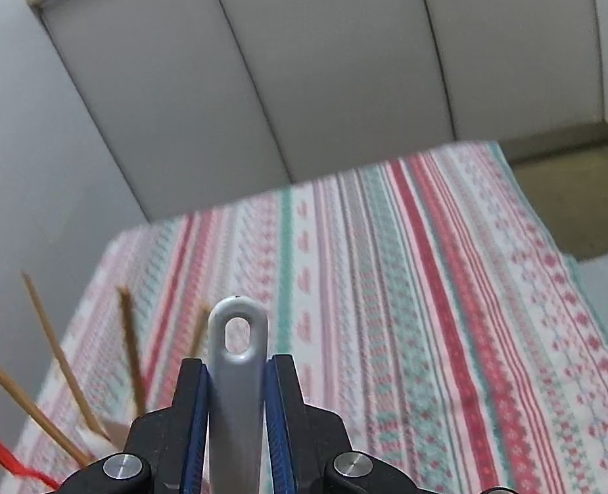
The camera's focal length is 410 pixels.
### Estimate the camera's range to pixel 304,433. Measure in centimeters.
The camera is 8.8 cm from pixel 304,433.

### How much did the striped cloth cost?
Can't tell from the photo.

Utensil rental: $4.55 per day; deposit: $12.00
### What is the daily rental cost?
$4.55 per day

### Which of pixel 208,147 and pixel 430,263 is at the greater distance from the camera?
Pixel 208,147.

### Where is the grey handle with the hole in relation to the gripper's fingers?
It is held between the two gripper fingers.

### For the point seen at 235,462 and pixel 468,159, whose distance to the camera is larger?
That would be pixel 468,159.

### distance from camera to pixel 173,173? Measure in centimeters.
It's 106.2 cm away.

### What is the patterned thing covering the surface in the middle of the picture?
A striped cloth.

